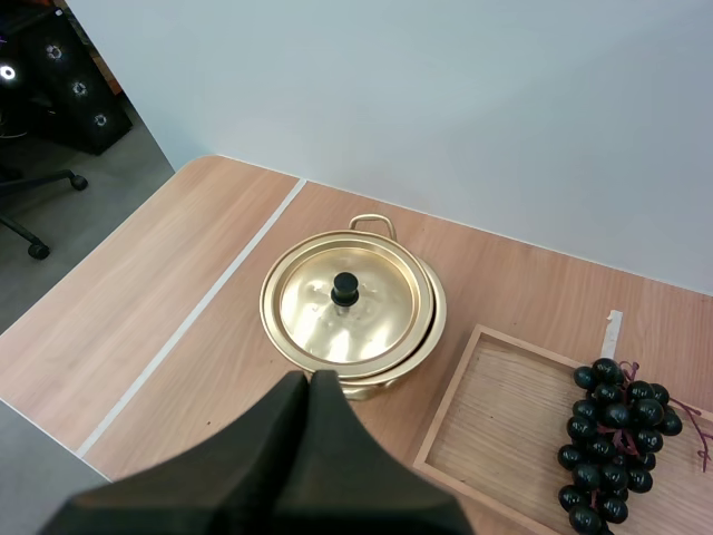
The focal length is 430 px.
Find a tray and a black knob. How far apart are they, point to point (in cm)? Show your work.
Tray: pixel (496, 435), depth ≈ 39.7 cm
Black knob: pixel (345, 294), depth ≈ 40.3 cm
Difference across the image ≈ 19.0 cm
Depth difference = 40.3 - 39.7 = 0.6 cm
Distance = √(difference across the image² + depth difference²) = √(19.0² + 0.6²) = 19.0 cm
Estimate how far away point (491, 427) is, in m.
0.402
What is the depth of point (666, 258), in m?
0.454
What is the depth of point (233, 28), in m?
0.492
